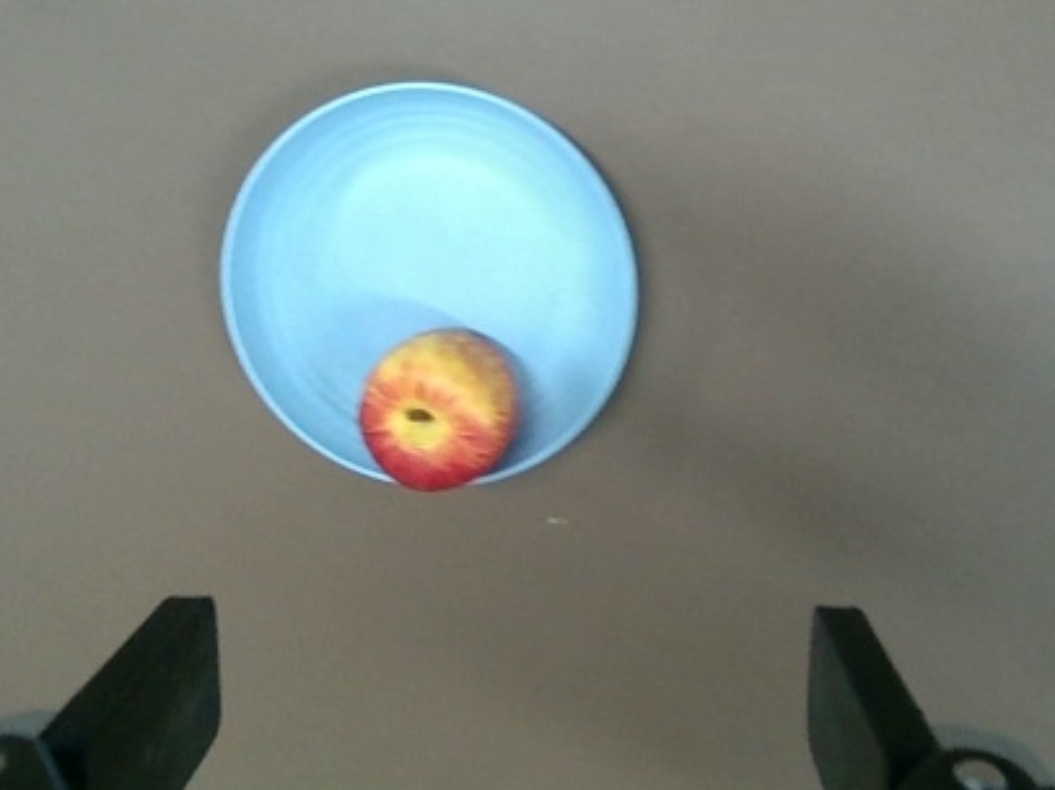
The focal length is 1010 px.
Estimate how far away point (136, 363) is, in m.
0.527
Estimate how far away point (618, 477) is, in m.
0.524
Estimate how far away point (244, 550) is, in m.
0.547
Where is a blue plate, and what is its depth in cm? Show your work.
Position in the image: (418, 208)
Endpoints: (224, 282), (636, 282)
Size in pixels = 636 − 224 = 412 px
True size ≈ 19.9 cm
Depth = focal length × true size / size in pixels = 1010 × 19.9 / 412 = 48.8 cm
